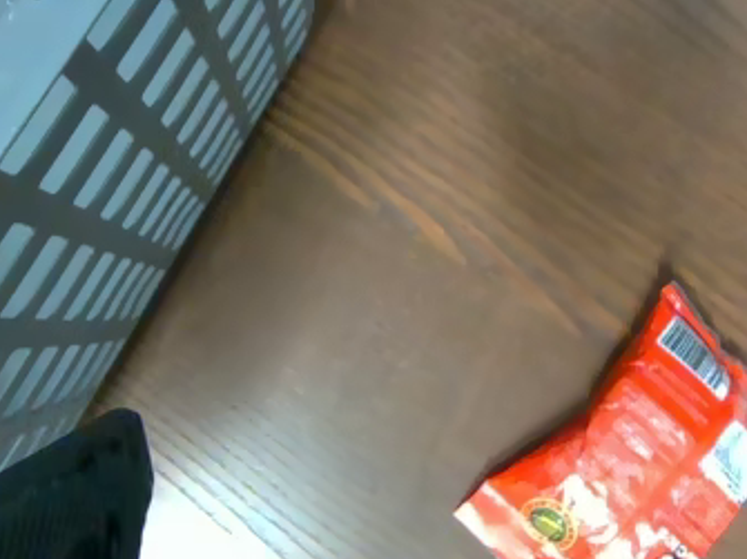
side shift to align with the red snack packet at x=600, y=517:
Right 8 cm.
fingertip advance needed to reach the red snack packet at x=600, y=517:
18 cm.
